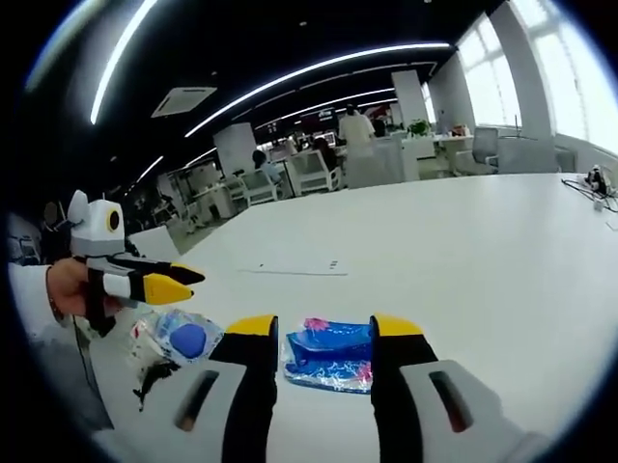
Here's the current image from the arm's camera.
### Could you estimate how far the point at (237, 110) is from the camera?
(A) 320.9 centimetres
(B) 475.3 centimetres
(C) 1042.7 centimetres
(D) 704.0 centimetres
B

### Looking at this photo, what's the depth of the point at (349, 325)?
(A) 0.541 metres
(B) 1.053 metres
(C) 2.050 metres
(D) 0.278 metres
D

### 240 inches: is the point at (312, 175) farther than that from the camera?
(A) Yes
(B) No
B

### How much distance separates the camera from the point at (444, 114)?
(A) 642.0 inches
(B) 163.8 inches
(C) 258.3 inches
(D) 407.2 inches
B

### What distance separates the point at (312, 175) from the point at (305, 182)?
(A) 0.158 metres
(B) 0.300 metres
A

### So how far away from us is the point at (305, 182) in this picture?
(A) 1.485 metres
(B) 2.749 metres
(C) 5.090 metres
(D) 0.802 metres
B

